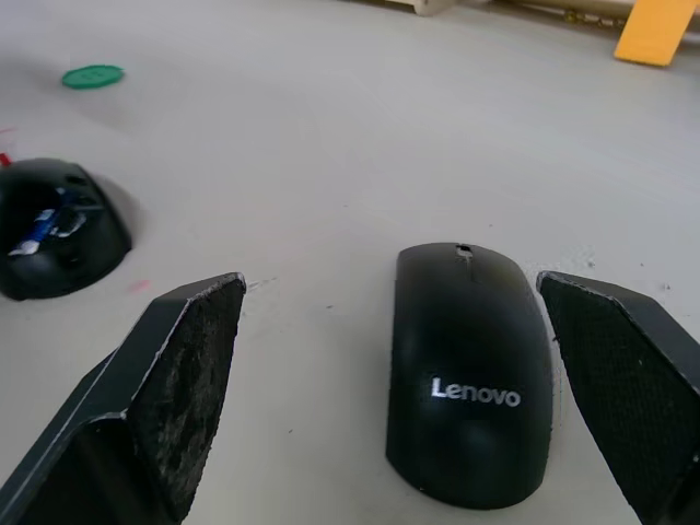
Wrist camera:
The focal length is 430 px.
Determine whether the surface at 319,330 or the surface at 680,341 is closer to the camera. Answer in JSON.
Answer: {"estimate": "surface at 680,341"}
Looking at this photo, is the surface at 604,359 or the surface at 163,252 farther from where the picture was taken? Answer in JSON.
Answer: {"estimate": "surface at 163,252"}
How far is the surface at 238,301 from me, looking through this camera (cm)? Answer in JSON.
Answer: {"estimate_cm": 9.8}
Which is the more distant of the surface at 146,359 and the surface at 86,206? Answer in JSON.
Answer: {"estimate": "surface at 86,206"}
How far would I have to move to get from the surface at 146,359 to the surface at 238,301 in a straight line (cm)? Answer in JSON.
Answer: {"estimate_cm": 3.7}
